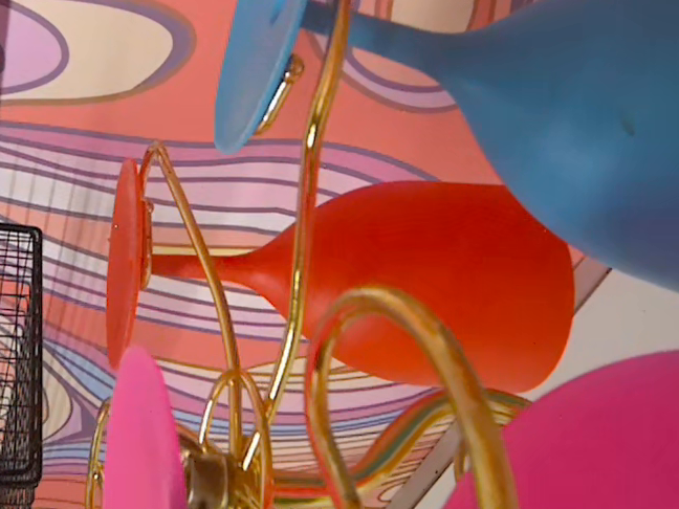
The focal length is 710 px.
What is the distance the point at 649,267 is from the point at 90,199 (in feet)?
1.111

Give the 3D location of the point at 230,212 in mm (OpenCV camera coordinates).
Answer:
(-79, -28, 479)

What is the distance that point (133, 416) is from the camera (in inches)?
4.70

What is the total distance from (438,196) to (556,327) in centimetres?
6.2

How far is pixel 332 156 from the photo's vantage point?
1.527 feet

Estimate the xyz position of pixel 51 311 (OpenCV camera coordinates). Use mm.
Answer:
(-219, 41, 506)

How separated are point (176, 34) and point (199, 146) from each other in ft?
0.254

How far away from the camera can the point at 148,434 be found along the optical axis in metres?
0.109

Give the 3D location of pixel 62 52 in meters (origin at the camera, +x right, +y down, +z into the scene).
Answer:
(-0.157, -0.107, 0.366)

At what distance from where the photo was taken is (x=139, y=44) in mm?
376

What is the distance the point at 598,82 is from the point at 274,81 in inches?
3.21

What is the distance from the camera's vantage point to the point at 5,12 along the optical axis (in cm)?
34.1

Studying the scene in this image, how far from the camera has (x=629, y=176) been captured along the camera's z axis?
19.0 cm

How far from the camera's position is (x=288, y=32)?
0.483 ft

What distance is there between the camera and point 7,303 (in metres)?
0.491

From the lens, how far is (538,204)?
204 mm

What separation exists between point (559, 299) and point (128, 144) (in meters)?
0.258
